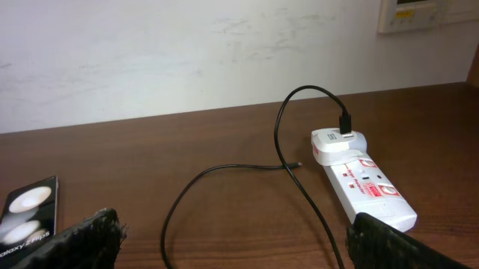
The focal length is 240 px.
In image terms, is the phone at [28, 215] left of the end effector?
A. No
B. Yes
B
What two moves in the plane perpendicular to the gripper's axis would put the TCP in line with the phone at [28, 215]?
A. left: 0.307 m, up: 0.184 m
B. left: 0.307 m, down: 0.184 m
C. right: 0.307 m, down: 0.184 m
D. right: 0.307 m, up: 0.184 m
B
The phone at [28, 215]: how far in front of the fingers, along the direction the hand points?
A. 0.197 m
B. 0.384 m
A
